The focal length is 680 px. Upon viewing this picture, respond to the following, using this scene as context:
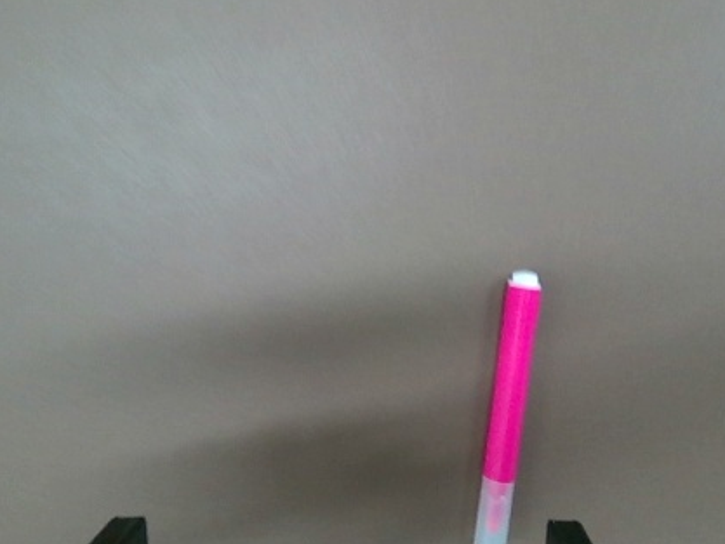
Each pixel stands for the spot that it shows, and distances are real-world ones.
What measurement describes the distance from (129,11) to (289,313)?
0.450 feet

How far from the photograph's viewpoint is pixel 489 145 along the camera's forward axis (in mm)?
292

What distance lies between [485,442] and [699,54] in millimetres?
201

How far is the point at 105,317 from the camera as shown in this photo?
284mm

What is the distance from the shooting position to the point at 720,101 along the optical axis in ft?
0.986

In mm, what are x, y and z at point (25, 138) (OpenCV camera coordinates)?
(-133, -53, 272)

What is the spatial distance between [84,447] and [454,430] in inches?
6.35

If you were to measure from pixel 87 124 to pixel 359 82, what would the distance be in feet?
0.363

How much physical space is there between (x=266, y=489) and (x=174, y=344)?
0.250ft

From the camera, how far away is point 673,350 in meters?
0.313

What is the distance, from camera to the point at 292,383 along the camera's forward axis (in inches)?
11.63

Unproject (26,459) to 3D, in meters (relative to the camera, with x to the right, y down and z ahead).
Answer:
(-0.141, 0.079, 0.287)

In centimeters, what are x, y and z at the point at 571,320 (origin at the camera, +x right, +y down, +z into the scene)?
(9.6, 2.2, 30.5)

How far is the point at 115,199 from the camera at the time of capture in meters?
0.279

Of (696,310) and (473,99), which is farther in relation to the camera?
(696,310)

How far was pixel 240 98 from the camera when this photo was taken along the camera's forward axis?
279 millimetres

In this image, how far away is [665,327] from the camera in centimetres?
31.1

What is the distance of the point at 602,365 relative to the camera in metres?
0.310

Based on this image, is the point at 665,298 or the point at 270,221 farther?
the point at 665,298

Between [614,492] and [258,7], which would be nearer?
[258,7]

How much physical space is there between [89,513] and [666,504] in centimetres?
26.9
